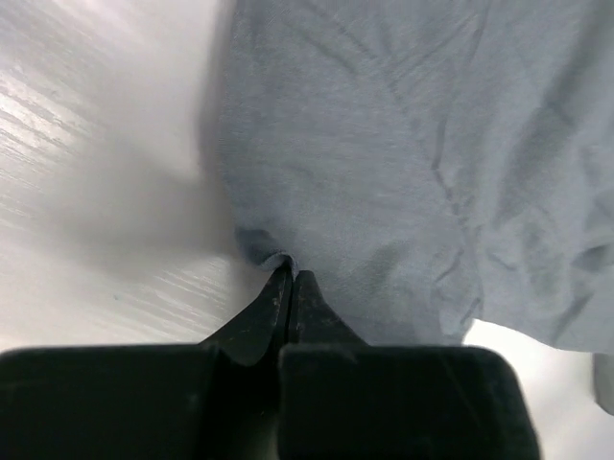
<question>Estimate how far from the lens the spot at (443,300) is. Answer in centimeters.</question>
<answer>21.9 centimeters.</answer>
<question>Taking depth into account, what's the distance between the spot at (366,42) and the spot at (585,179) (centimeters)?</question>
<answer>16.2 centimeters.</answer>
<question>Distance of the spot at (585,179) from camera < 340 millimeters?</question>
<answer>Yes.</answer>
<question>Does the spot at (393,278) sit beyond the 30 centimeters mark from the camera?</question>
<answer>No.</answer>
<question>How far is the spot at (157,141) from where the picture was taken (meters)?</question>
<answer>0.122 meters.</answer>
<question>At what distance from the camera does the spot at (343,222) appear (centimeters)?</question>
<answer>16.6 centimeters.</answer>
